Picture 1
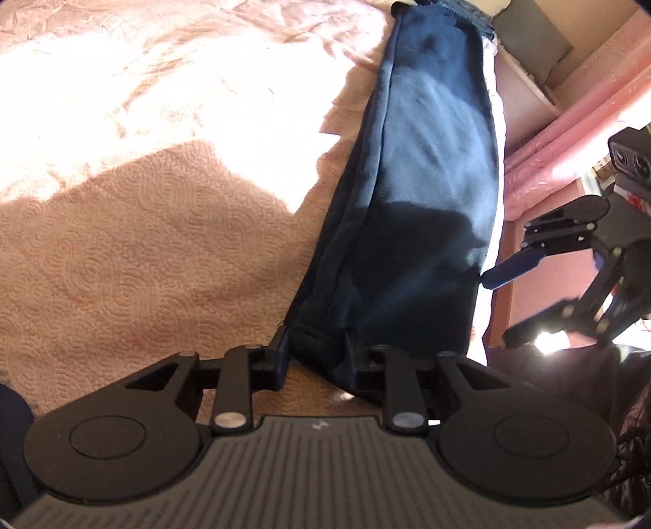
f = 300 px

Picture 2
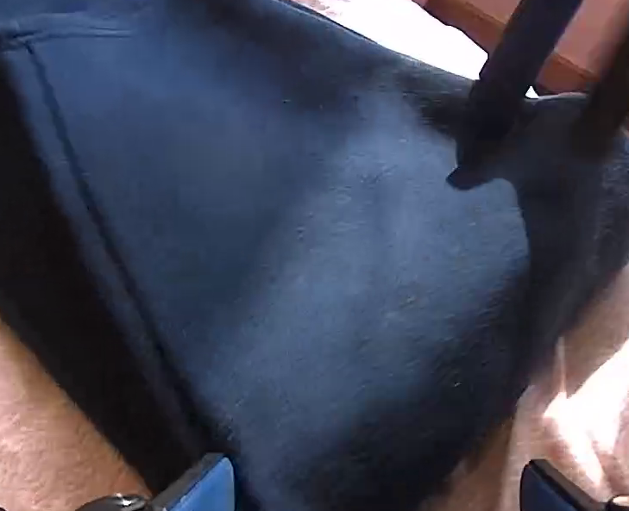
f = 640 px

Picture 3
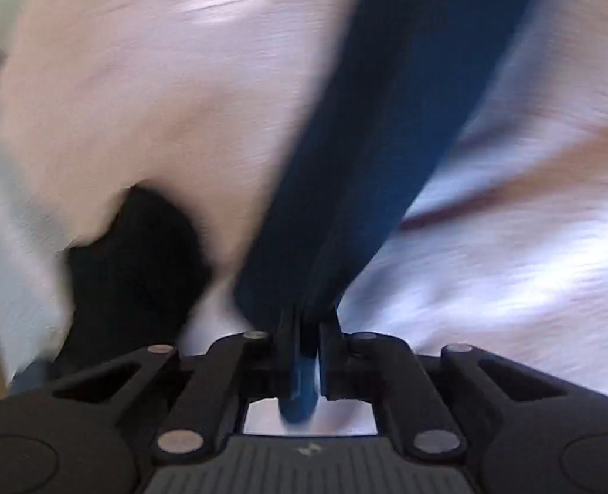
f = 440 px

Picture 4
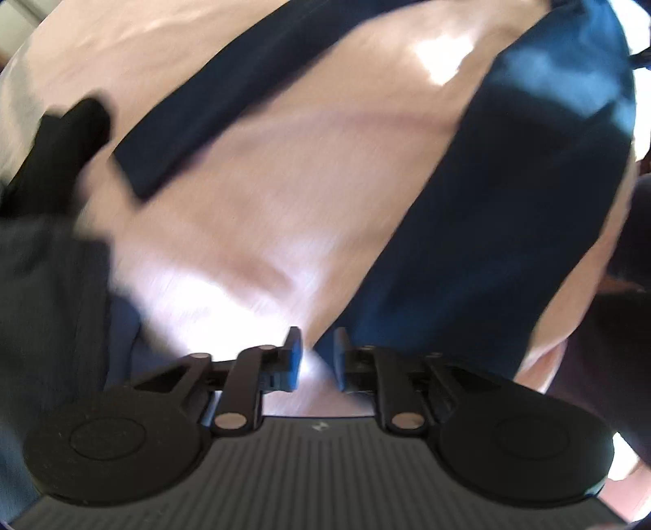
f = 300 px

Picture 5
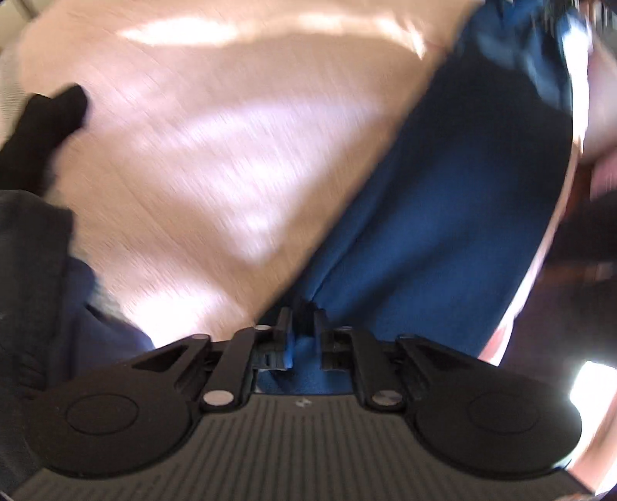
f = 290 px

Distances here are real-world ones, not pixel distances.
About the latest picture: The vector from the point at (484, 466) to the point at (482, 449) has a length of 0.2 inches.
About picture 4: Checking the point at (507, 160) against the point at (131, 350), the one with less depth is the point at (507, 160).
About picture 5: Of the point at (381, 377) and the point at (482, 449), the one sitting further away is the point at (381, 377).
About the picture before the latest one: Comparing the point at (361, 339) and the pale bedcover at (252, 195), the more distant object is the pale bedcover at (252, 195).
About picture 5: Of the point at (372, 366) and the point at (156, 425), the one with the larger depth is the point at (372, 366).
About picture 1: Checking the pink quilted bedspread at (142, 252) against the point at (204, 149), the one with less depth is the pink quilted bedspread at (142, 252).
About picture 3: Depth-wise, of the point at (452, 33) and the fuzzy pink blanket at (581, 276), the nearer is the fuzzy pink blanket at (581, 276).
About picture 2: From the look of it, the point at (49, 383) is 8.2 inches from the camera.
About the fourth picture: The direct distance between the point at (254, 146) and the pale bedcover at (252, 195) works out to 1.6 inches.
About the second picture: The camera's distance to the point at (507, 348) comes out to 6.5 inches.
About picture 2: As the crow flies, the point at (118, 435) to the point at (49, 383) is 1.5 inches.
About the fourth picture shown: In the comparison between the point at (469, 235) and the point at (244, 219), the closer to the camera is the point at (469, 235).
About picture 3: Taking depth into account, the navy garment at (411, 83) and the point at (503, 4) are 1.8 inches apart.
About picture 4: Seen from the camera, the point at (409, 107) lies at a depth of 7.7 inches.
